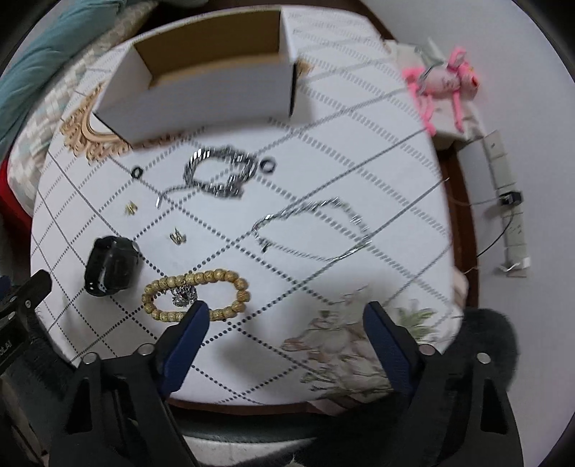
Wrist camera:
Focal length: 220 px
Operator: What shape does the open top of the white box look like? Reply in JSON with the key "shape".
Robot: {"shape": "rectangle"}
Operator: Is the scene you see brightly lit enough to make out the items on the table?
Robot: Yes, it's well lit.
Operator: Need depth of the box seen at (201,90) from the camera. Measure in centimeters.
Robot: 13.3 cm
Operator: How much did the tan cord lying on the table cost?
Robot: Can't tell from the photo.
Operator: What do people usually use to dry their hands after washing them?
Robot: A towel.
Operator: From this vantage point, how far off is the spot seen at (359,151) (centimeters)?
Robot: 18.8 cm
